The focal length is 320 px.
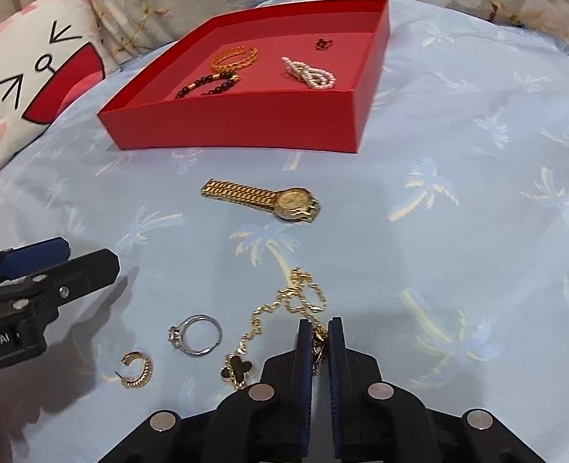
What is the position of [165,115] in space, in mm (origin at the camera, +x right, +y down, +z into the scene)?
(-96, -92, 229)

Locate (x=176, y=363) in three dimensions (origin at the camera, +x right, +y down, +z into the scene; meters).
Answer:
(-0.050, 0.058, 0.129)

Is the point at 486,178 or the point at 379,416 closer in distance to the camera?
the point at 379,416

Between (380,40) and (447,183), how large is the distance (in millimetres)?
163

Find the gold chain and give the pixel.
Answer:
(255, 321)

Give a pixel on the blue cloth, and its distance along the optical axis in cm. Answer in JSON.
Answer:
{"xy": [500, 241], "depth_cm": 13.7}

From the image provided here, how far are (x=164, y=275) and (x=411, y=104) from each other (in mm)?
225

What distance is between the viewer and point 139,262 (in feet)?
0.57

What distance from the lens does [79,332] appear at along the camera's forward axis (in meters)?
0.15

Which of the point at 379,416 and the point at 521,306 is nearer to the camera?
the point at 379,416

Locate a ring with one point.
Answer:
(197, 336)

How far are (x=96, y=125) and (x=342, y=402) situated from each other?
17.71 inches

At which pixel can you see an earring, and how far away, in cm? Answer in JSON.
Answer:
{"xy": [139, 369], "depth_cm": 12.9}

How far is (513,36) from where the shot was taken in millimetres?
264

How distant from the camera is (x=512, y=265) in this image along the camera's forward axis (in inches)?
4.97

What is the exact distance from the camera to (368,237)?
0.512 ft

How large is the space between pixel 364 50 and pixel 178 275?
295 millimetres

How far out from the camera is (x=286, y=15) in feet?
1.13

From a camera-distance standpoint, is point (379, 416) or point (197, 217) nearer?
point (379, 416)

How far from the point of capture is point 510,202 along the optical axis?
15.3 cm

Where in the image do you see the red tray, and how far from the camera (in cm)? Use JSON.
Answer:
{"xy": [238, 128], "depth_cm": 22.0}

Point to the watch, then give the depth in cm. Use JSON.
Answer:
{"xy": [264, 200], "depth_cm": 18.6}

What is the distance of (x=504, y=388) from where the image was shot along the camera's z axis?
0.300ft
